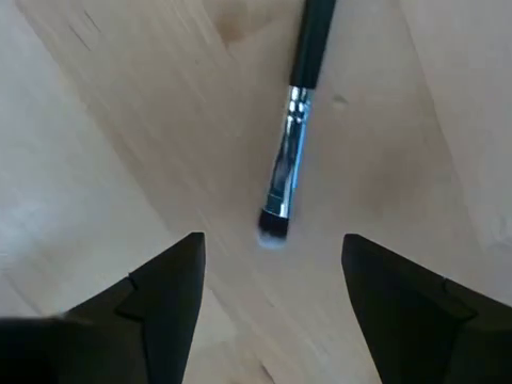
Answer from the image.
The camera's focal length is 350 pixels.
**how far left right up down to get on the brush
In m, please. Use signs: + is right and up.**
0.006, 0.047

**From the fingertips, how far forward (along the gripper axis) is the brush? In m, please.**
0.009

